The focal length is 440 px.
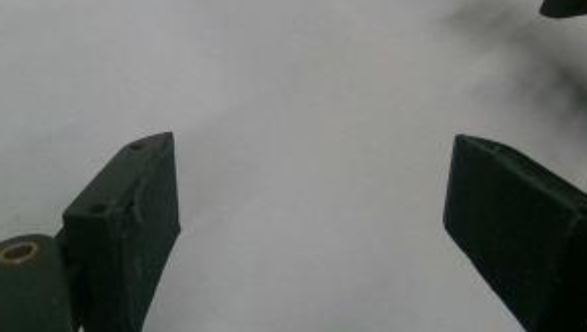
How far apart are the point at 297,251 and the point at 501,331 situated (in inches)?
4.39

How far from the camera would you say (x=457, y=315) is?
0.663 ft

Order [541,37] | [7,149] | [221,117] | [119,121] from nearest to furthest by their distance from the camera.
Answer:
[7,149] < [119,121] < [221,117] < [541,37]

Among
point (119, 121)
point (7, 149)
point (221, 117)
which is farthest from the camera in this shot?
point (221, 117)

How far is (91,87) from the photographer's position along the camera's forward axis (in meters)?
0.16

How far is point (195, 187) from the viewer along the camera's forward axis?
16.6cm

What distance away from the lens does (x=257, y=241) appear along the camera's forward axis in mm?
169

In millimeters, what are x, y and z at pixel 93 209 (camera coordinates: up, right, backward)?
(-7, -33, -69)

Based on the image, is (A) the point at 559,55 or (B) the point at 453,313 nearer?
(B) the point at 453,313

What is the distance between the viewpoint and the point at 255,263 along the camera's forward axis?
0.16 metres

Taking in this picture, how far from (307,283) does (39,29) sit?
144 millimetres

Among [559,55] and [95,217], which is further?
[559,55]

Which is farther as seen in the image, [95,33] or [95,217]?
[95,33]

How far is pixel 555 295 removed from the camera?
7.6cm

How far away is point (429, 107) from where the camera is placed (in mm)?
264

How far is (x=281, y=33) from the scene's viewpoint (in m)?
0.23

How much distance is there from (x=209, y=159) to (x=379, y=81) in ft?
0.41

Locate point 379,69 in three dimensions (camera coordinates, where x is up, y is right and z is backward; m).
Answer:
(0.057, 0.050, -0.258)

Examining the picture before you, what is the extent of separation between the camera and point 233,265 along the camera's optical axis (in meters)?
0.16

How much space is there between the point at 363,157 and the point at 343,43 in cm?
7.6

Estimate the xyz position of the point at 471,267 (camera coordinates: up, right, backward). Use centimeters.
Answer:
(-5.0, 8.7, -22.0)

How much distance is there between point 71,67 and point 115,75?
0.054ft

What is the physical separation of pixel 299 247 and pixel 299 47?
0.11 m
